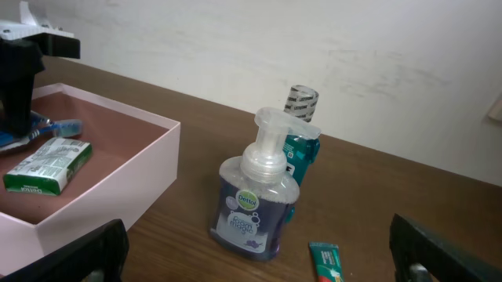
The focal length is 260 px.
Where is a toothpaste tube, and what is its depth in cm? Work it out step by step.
Location: (323, 250)
Opposite edges: (315, 263), (339, 260)
Apparent span = √((339 - 315)² + (263 - 260)²) = 24 px
True span ≈ 2.8 cm
Depth = focal length · true span / apparent span = 260 · 2.8 / 24 = 30.3 cm
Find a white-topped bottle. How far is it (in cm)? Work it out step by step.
Location: (260, 191)
Opposite edges: (221, 168), (297, 196)
Apparent span = √((297 - 221)² + (196 - 168)²) = 81 px
True span ≈ 7.9 cm
Depth = focal length · true span / apparent span = 260 · 7.9 / 81 = 25.4 cm
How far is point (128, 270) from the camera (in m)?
0.24
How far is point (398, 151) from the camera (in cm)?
59.6
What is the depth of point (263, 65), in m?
0.58
